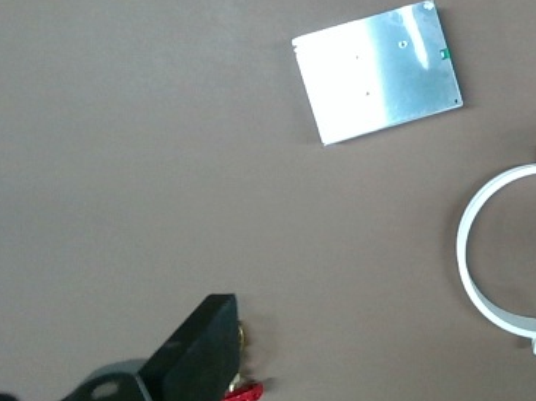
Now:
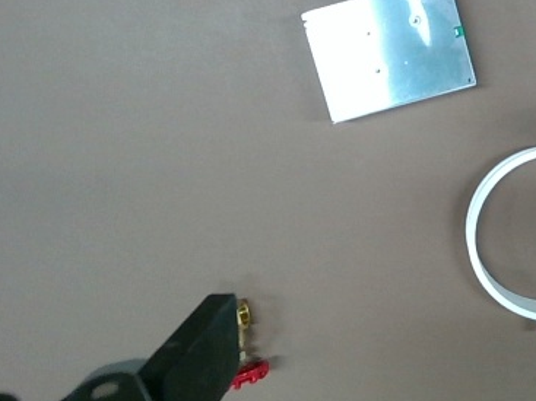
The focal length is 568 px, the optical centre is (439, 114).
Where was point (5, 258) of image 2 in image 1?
[1, 284]
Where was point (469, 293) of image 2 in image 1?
[461, 312]
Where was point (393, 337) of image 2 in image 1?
[386, 357]
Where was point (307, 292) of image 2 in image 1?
[300, 313]
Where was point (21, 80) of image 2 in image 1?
[19, 108]
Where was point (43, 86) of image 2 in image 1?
[40, 114]
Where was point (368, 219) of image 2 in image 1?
[360, 239]
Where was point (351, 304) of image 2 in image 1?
[344, 324]
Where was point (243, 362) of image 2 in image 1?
[237, 384]
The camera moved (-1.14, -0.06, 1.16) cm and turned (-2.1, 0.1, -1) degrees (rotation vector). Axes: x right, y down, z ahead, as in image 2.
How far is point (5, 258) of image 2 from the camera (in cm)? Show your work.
Match in image 1: (1, 284)
Lens distortion: too large to triangulate
Depth by eye ≈ 53.1 cm
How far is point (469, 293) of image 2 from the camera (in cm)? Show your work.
Match in image 1: (461, 312)
Lens distortion: small
Without the rotation = (461, 312) rotated by (2.1, -0.1, 1) degrees = (457, 289)
Shift in x = 457 - 469 = -12 px
Pixels from centre = 457 - 439 = 18 px
Depth = (focal length * move right - pixels from centre * move ahead) / shift = (568 * (-1.14) - 18 * 1.16) / (-12) = (-647.52 - 20.88) / (-12) = -668.4 / (-12) = 55.7 cm
